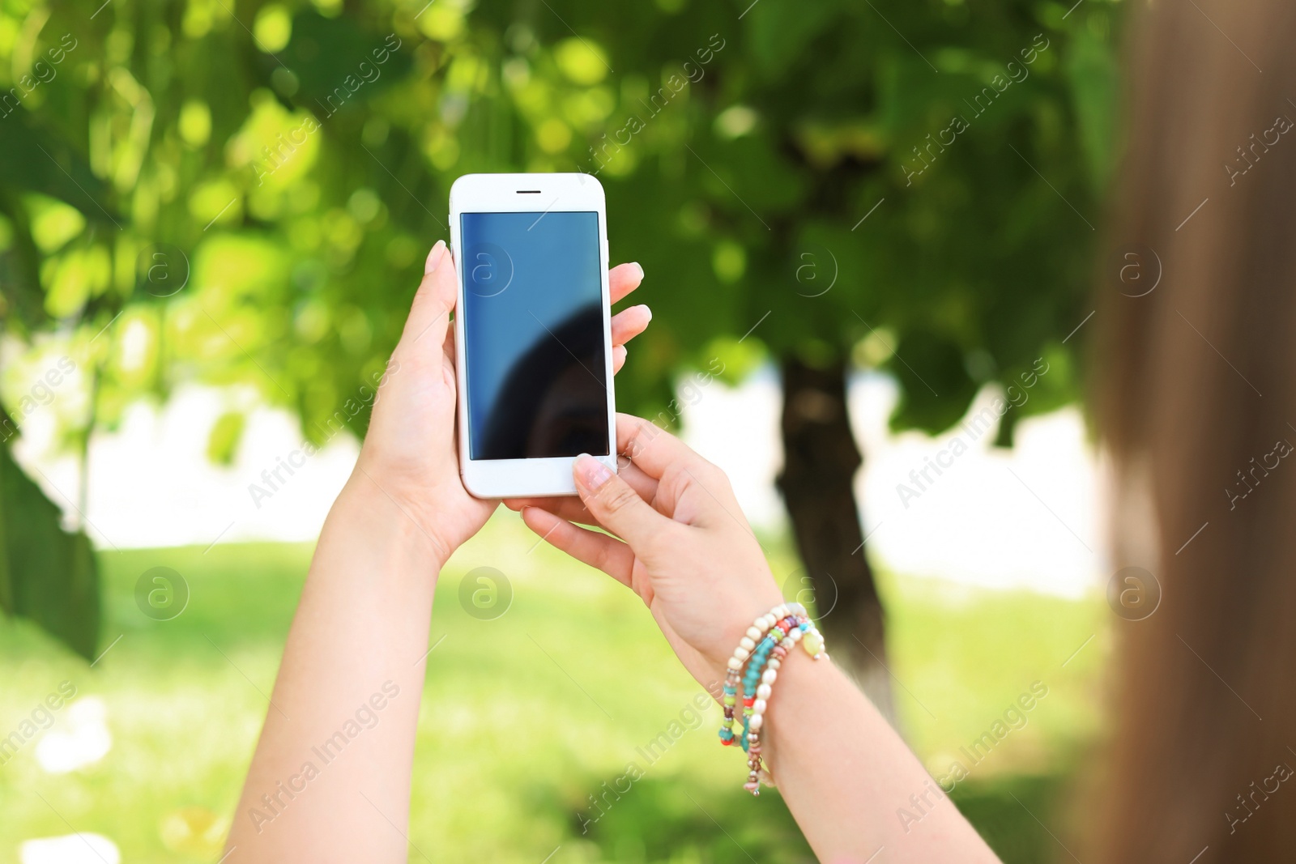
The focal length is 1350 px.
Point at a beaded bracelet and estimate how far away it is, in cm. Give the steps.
Location: (764, 678)
Opposite edges: (743, 786), (786, 604)
Size in the image = sqrt((786 - 743)**2 + (786 - 604)**2) = 187 px
Physical size ~ 6.9 cm
Distance = focal length * physical size / size in the image = 1350 * 6.9 / 187 = 49.8 cm
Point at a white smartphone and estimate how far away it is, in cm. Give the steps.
Location: (530, 329)
Opposite edges: (530, 174), (533, 495)
Size in the image = sqrt((533 - 530)**2 + (495 - 174)**2) = 321 px
Physical size ~ 14.4 cm
Distance = focal length * physical size / size in the image = 1350 * 14.4 / 321 = 60.6 cm
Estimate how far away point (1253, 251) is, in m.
0.372
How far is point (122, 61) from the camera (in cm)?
62.9
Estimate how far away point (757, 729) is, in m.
0.496
